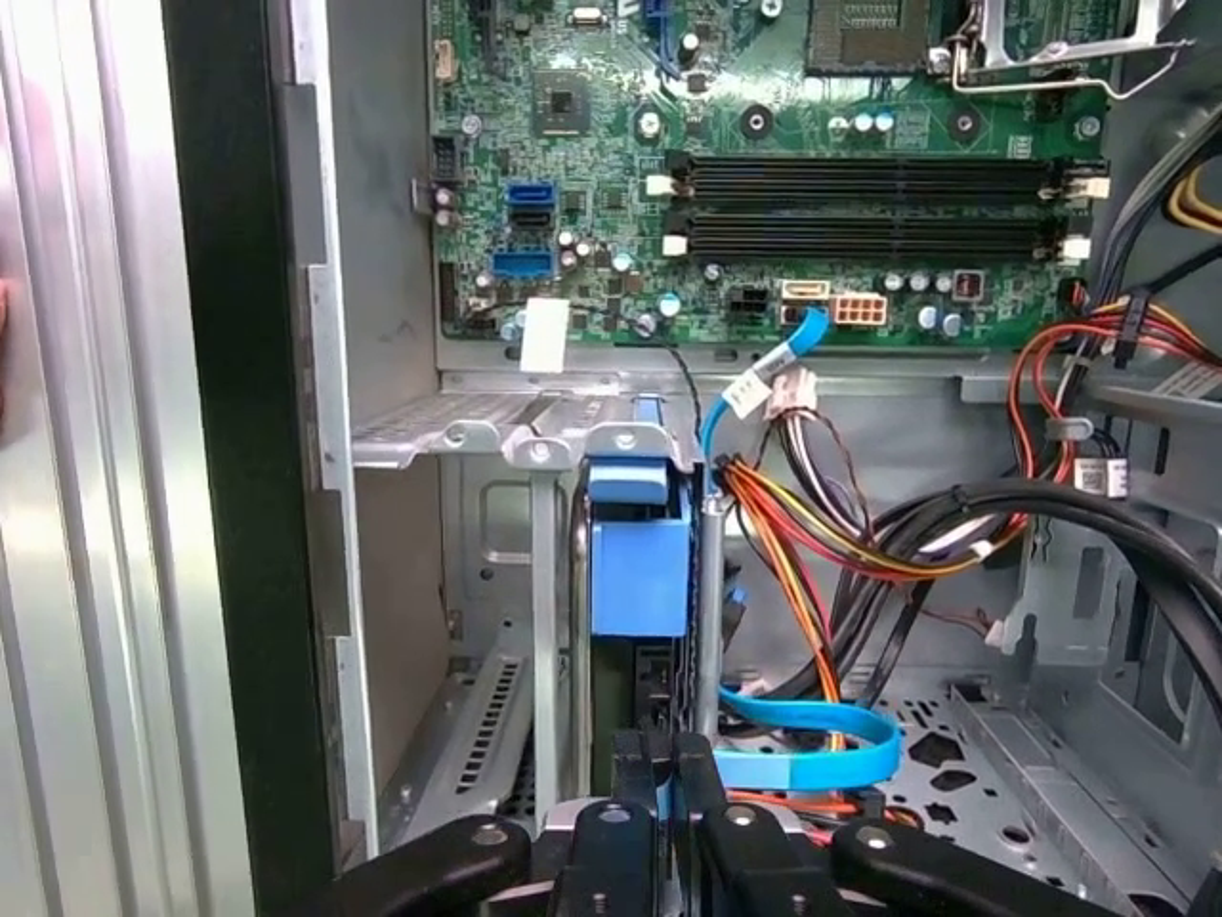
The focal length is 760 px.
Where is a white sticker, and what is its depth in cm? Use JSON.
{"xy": [545, 335], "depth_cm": 23.5}
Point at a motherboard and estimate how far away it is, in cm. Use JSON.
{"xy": [694, 170], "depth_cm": 27.4}
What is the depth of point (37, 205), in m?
0.308
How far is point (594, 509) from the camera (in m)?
0.164
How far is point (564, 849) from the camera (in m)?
0.105
